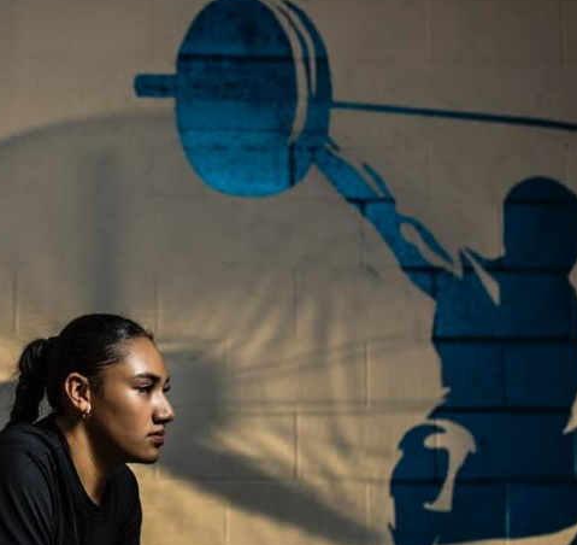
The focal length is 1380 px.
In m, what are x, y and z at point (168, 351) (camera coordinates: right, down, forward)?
(-0.33, 0.22, 3.77)

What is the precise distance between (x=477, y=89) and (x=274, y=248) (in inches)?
29.0

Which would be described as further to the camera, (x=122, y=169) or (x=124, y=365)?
(x=122, y=169)

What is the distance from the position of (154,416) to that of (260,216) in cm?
133

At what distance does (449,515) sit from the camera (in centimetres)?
377

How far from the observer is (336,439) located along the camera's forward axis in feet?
12.4

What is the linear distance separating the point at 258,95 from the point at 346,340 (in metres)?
0.72

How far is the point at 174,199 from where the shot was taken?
12.5 feet

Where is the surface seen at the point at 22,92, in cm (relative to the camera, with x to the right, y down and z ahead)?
(-74, -50, 381)

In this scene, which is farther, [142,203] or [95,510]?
[142,203]

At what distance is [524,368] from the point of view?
385cm

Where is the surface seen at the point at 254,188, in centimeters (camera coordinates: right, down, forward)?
(-9, -23, 385)

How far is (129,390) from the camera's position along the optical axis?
2.57 m

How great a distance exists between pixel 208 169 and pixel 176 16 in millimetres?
440

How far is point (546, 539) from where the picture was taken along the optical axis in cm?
379

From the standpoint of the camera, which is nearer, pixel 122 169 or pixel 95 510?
pixel 95 510

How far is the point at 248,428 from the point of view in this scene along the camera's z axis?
376cm

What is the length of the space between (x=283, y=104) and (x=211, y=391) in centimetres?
83

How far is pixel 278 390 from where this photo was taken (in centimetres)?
378

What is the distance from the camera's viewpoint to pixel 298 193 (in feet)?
12.7

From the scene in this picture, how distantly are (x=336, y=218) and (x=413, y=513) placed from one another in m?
0.84
